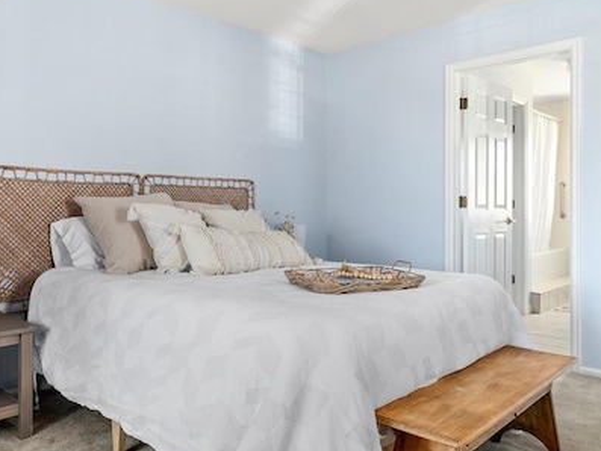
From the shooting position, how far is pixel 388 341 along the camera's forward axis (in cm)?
169

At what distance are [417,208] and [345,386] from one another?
9.30 feet

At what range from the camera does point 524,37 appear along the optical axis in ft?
11.4

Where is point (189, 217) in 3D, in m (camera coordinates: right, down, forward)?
(-0.59, -0.04, 2.88)

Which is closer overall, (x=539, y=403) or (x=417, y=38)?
(x=539, y=403)

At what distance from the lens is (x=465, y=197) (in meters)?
3.95

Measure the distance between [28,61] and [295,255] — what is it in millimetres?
1805

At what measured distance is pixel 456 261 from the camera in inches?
155

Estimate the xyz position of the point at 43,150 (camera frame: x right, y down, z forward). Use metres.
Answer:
(-1.43, -0.42, 3.07)

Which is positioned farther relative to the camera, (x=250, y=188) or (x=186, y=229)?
(x=250, y=188)

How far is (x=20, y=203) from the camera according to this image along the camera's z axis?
2948 mm

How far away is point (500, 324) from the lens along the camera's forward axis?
227 centimetres

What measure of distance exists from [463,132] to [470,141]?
99 mm

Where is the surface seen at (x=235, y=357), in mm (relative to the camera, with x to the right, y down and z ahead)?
(-195, 402, 1622)

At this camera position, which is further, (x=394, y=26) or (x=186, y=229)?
(x=394, y=26)

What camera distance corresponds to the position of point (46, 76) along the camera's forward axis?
121 inches

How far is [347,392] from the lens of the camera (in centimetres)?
148

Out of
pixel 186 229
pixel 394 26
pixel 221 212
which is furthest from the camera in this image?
pixel 394 26

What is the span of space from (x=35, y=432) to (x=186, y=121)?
211 cm

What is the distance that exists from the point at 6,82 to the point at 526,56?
10.3 ft

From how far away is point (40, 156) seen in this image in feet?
10.0

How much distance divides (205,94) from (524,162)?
3115mm

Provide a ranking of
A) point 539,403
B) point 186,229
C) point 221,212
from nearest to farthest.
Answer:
1. point 539,403
2. point 186,229
3. point 221,212
